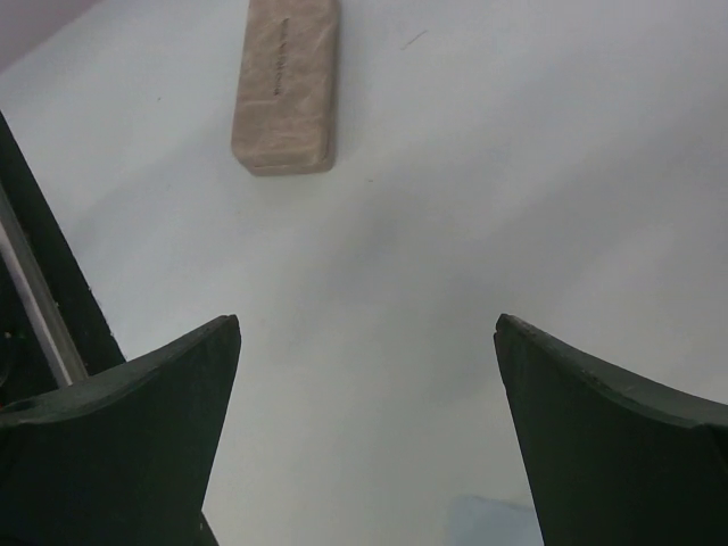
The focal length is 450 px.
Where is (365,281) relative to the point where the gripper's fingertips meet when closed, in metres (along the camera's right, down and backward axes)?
(-0.001, -0.013, -0.147)

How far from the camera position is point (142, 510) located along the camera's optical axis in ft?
0.290

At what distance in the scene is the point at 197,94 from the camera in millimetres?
363

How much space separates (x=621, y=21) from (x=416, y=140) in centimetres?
17.2

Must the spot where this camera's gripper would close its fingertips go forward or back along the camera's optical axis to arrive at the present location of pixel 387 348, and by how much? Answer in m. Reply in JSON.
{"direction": "forward", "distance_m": 0.133}

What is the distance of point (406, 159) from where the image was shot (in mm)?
316

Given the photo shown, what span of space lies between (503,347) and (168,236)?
27.5cm

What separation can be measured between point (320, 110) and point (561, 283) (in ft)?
0.634

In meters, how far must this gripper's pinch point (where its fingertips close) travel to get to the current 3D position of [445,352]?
0.138

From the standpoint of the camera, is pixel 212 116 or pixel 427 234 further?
pixel 212 116

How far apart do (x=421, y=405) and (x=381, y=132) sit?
0.633 feet

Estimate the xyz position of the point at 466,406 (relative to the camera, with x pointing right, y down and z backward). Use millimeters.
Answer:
(58, 78, -265)

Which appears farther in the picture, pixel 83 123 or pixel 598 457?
pixel 83 123

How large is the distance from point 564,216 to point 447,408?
5.65 inches

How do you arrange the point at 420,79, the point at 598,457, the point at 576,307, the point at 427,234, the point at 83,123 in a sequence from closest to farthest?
the point at 598,457 < the point at 576,307 < the point at 427,234 < the point at 420,79 < the point at 83,123

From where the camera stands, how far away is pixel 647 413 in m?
0.071

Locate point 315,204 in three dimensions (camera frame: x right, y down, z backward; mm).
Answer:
(-38, -51, -318)

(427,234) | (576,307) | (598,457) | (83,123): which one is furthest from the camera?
(83,123)

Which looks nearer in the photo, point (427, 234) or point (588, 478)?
point (588, 478)

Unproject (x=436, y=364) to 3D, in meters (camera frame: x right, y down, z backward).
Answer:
(0.041, 0.055, -0.274)

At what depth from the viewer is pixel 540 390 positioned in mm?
111

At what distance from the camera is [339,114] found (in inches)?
13.22

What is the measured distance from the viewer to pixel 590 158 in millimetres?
294

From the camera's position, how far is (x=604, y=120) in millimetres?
300

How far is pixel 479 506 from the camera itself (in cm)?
24.9

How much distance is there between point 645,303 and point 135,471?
10.90 inches

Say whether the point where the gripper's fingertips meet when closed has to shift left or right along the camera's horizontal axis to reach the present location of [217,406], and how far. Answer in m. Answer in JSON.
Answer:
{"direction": "left", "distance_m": 0.043}
